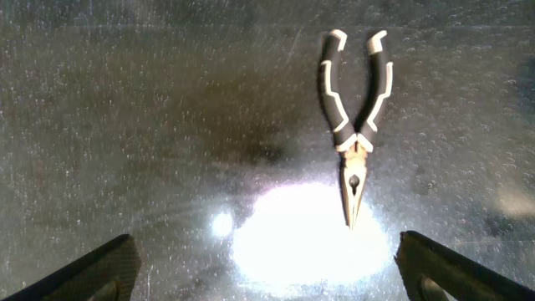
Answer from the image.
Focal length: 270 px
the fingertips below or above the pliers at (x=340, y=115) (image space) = below
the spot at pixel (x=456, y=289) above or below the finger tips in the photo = below
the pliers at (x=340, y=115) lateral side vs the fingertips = right
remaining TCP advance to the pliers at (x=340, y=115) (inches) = 6.1
